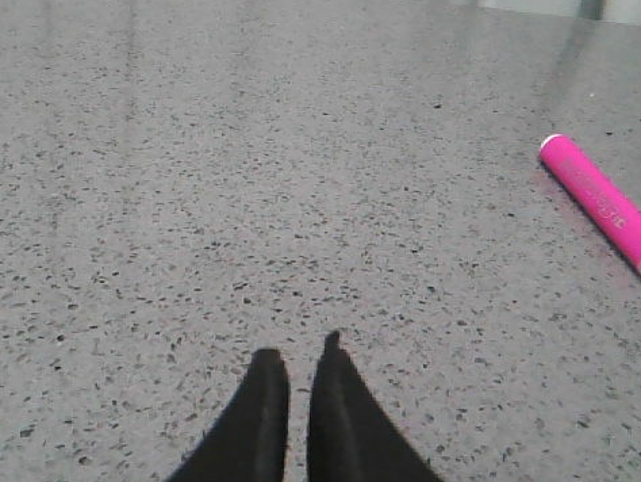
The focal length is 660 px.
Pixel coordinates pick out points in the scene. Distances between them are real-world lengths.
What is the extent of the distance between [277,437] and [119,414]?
0.106 meters

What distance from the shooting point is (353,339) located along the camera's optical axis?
8.38 inches

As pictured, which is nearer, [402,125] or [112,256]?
[112,256]

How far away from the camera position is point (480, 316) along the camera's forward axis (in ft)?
0.762

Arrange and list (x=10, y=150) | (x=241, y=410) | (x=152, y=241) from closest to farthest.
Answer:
(x=241, y=410)
(x=152, y=241)
(x=10, y=150)

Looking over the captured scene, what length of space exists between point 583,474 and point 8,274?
0.593ft

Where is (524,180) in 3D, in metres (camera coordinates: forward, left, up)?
(0.321, -0.097, 0.029)

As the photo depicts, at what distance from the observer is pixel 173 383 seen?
7.41 inches

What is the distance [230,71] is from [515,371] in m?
0.252

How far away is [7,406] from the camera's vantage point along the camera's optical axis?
0.174 metres

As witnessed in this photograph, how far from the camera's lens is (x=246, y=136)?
0.321 metres

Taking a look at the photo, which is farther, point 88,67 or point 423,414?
point 88,67

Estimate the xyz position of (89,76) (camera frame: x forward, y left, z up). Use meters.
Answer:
(0.356, 0.125, 0.089)

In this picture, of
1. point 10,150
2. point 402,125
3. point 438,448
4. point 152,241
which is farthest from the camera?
point 402,125

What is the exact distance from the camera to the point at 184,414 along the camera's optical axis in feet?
0.590

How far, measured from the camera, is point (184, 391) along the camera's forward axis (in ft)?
0.610

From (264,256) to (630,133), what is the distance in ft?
0.835

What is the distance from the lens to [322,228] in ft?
0.864

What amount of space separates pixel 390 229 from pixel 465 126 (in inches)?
4.85

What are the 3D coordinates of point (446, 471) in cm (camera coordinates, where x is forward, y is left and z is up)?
(17.8, -3.3, -5.9)

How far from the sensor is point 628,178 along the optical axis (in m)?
0.338

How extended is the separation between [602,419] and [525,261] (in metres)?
0.076
